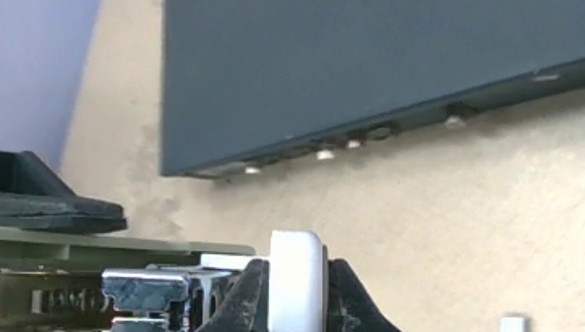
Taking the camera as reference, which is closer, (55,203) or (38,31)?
(55,203)

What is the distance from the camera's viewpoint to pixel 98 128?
0.695 meters

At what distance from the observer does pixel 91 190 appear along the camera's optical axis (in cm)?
69.3

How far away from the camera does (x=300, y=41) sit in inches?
16.33

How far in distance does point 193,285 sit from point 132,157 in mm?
509

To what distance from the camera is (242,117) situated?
44.8 cm

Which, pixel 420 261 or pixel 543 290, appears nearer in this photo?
pixel 543 290

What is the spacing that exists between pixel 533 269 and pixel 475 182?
5.6 centimetres

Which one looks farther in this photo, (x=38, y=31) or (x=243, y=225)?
(x=38, y=31)

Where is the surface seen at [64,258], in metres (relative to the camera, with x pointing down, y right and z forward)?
(0.019, -0.047, 0.145)

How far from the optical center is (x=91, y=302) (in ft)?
0.494

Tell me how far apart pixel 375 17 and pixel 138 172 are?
0.322 m

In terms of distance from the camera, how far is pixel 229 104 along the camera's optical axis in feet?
1.507

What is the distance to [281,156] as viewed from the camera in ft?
1.477

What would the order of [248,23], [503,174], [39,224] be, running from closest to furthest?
[39,224] → [503,174] → [248,23]

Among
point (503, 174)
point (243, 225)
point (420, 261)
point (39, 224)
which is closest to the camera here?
point (39, 224)

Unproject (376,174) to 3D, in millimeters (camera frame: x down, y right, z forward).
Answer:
(5, 50, 416)

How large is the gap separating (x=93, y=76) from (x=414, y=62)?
17.79 inches

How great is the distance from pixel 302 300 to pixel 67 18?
2.307 ft

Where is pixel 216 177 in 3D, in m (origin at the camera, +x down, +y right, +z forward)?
(0.009, -0.056, 0.524)

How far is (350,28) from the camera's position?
1.262ft

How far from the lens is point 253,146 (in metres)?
0.435

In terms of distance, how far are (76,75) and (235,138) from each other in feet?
1.277
